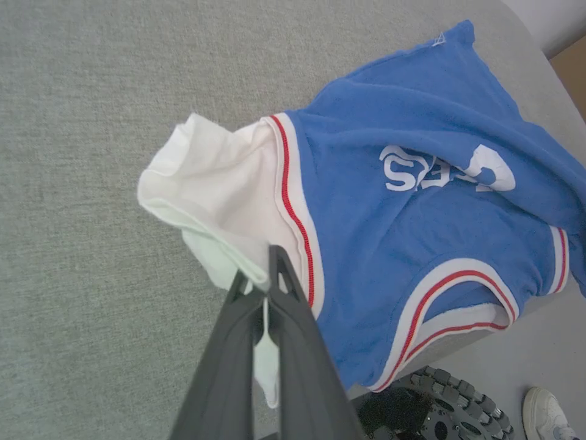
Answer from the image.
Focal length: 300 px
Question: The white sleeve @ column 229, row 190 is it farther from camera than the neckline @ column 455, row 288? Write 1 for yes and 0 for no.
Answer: 0

